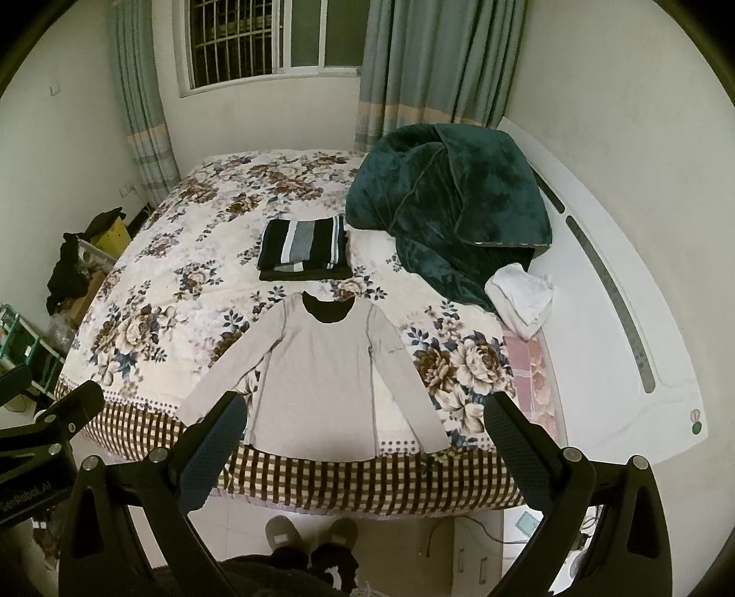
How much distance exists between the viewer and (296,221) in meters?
1.082

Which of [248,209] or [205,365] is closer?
[205,365]

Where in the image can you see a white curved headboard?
(611, 294)

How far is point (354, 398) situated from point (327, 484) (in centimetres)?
22.4

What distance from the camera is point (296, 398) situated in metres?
0.673

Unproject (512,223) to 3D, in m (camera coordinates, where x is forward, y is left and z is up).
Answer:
(0.916, -0.547, 0.320)

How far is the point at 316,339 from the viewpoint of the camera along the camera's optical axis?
774 millimetres

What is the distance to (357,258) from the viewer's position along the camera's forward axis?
985 mm

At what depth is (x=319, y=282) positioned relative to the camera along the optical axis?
0.911 metres

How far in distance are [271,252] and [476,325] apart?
736 mm

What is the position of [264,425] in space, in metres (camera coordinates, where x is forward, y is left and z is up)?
(0.624, 0.245, -0.282)

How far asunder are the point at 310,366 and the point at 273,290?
30.3cm

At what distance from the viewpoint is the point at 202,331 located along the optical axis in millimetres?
772

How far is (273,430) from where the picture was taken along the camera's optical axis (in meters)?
0.619

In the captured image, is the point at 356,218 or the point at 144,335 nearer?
the point at 144,335

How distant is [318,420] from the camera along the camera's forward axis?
64.0 cm

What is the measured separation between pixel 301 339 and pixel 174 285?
0.574 metres

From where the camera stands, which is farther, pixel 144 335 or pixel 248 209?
pixel 248 209
